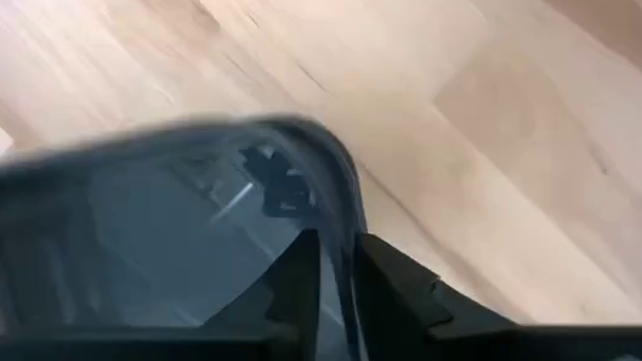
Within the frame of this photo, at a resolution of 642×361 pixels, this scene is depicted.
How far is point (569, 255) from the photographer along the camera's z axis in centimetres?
20.5

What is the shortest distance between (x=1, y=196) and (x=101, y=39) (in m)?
0.116

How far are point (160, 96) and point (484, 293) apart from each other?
0.679ft

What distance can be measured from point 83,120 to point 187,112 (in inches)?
2.60

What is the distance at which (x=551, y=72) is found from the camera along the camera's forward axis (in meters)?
0.191

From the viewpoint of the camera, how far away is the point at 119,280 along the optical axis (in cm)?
22.8

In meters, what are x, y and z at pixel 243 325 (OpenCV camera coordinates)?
(-0.012, 0.021, 0.058)

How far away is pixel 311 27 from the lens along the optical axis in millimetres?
200

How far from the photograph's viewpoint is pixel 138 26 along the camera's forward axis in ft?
0.691

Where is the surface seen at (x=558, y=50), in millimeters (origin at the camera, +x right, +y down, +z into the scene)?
(112, -62, 189)

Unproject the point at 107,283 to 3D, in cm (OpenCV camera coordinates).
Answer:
(-12.8, 6.2, 22.9)

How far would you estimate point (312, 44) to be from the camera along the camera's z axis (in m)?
0.202

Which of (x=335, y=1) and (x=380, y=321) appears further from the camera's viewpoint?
(x=335, y=1)

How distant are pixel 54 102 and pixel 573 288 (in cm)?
30.6

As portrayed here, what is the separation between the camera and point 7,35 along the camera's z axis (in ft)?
0.726

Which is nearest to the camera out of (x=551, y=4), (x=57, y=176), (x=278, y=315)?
(x=278, y=315)

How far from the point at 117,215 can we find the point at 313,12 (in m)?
0.157

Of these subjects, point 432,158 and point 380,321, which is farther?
point 432,158

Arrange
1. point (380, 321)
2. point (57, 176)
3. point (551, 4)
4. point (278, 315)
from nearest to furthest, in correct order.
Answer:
1. point (278, 315)
2. point (380, 321)
3. point (551, 4)
4. point (57, 176)

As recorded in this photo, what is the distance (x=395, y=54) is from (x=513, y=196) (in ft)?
0.307

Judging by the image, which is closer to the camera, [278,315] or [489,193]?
[278,315]

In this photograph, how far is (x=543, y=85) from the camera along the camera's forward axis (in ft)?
0.631

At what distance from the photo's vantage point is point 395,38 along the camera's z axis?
0.196 meters
